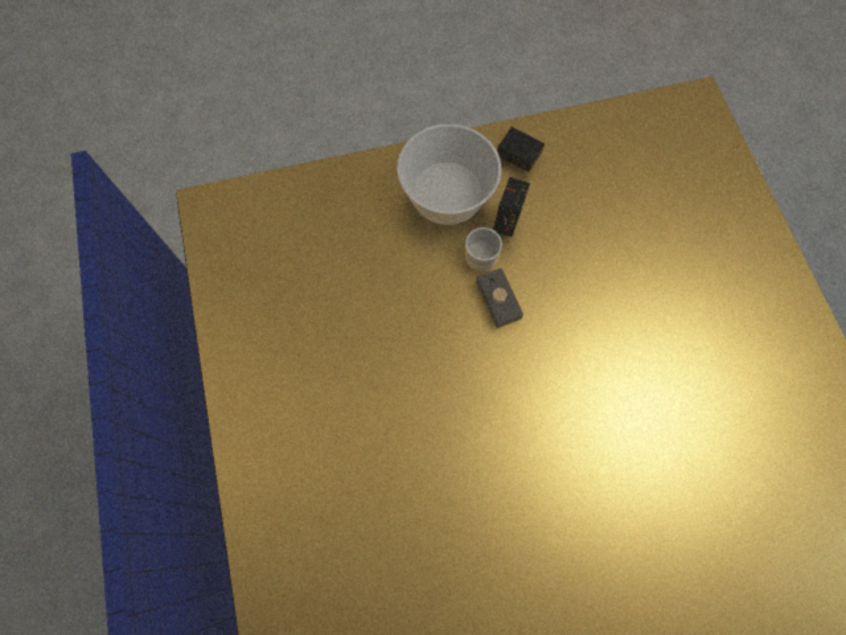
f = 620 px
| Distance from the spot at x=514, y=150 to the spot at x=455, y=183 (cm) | 10.4 |
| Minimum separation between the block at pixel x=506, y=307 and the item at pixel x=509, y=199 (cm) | 6.3 |
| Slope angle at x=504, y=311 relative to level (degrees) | 1 |
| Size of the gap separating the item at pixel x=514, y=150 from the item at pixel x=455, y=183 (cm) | 3.9 |
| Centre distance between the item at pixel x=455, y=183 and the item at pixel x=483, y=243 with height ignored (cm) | 11.9 |
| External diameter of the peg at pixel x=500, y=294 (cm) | 1.9 |
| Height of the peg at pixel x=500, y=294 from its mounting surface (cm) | 0.8 |
